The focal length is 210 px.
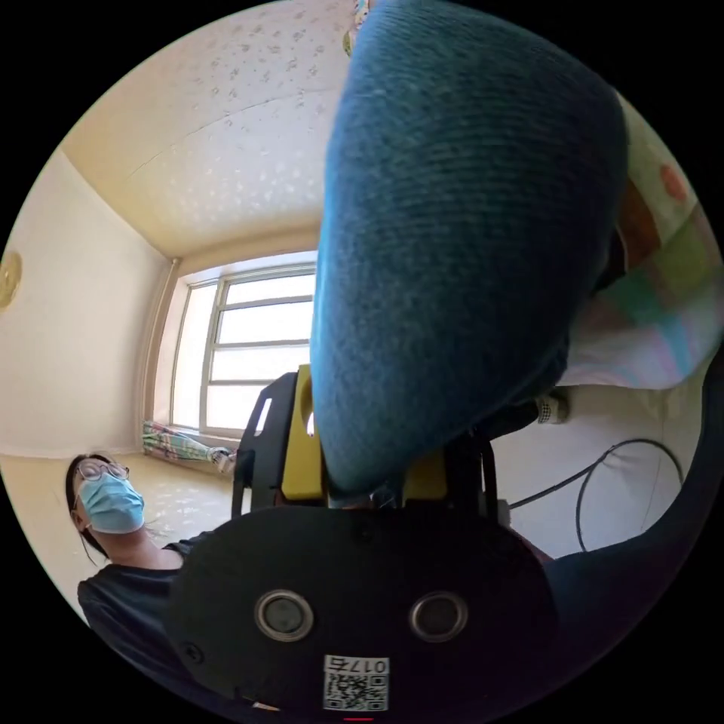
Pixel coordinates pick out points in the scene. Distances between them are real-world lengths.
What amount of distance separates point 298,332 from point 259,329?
1.432ft

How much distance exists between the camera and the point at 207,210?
53.76 inches

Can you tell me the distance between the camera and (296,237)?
186.2 centimetres

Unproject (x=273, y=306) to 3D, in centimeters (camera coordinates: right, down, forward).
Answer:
(-91.7, -64.2, 200.0)

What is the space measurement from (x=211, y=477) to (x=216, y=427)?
19.53 inches

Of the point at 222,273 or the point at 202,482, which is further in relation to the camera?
the point at 222,273

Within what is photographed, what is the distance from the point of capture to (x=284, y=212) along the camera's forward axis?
1.61 metres

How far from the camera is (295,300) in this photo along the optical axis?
6.477 ft

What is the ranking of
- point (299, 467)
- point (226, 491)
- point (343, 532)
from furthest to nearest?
point (226, 491), point (299, 467), point (343, 532)

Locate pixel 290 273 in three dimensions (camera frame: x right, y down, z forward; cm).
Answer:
(-76.9, -101.8, 204.4)

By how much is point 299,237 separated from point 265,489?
7.728 ft

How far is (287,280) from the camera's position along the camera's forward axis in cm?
205.6

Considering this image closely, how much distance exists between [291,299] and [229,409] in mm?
1243

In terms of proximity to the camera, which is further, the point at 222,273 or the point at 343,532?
the point at 222,273

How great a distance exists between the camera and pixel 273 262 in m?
1.95

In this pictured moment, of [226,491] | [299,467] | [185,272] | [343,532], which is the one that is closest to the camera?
[343,532]

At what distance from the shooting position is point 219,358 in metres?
1.93

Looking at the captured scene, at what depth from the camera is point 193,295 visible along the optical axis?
6.927 feet

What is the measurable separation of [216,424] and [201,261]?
74.35 inches

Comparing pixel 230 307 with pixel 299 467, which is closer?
pixel 299 467

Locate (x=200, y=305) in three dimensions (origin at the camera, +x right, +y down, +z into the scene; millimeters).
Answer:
(-1985, -775, 2071)

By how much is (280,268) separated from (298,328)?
0.74 meters

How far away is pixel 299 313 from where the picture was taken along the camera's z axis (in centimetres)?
196.8
